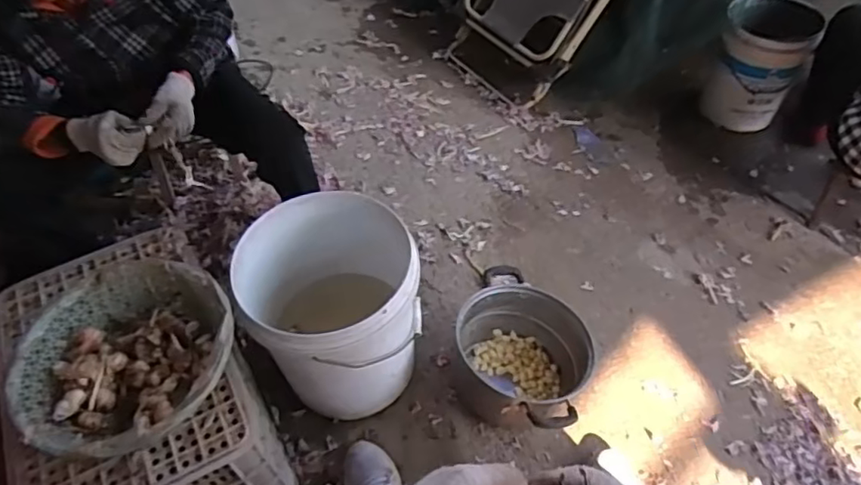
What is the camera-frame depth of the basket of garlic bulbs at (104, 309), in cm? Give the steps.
Opposite edges: (12, 359), (229, 357)
Actual span across the line of sight ~ 37.2 cm
Span in the image = sqrt((229 - 12)**2 + (359 - 357)**2) = 217 px
Focal length ~ 590 px
Depth = focal length * actual span / span in the image = 590 * 37.2 / 217 = 101.1 cm
